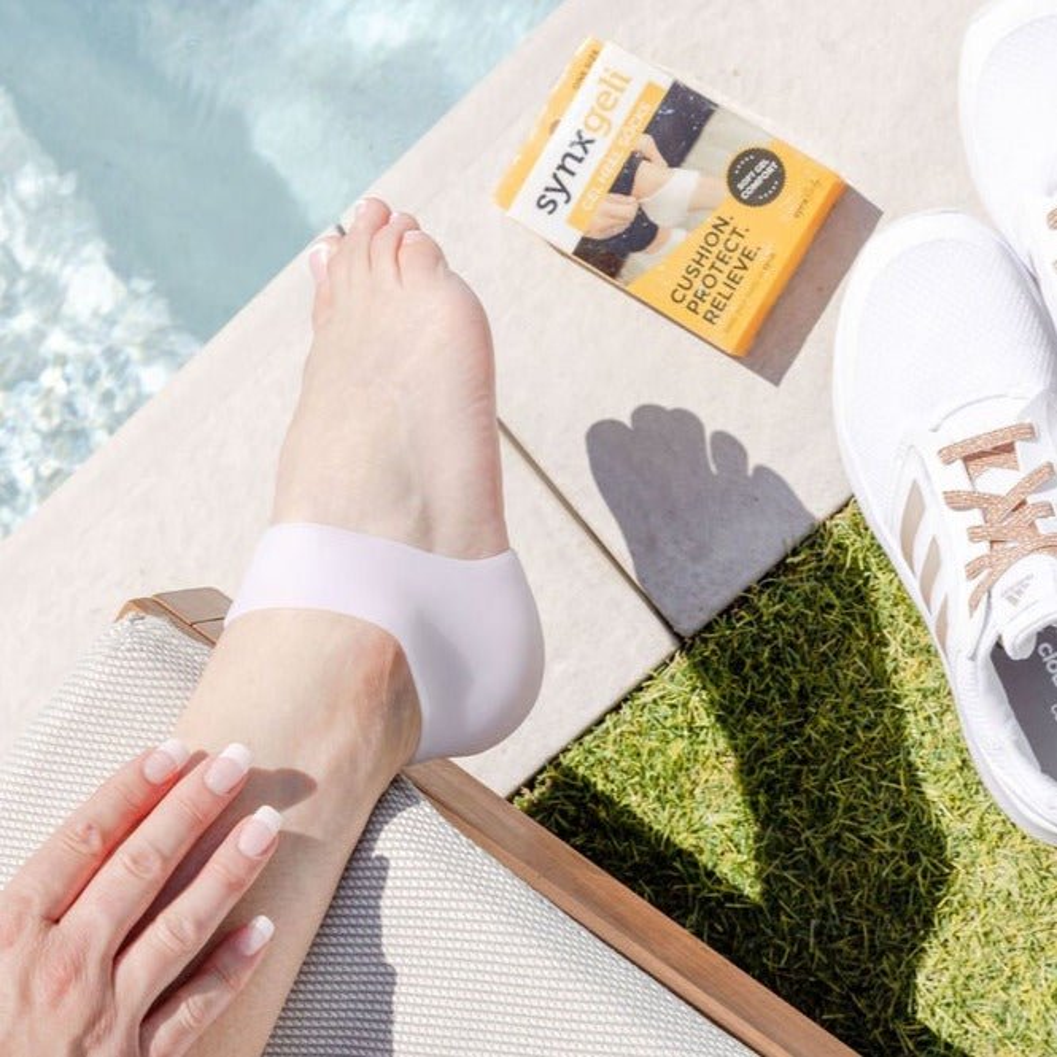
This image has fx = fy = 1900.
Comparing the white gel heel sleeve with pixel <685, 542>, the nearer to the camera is the white gel heel sleeve.
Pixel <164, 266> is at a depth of 105.2 cm.
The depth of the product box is 81.1 cm.
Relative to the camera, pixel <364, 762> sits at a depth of 63.9 cm.
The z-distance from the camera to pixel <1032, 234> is 79.3 cm.
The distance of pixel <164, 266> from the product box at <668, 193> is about 35.5 cm.
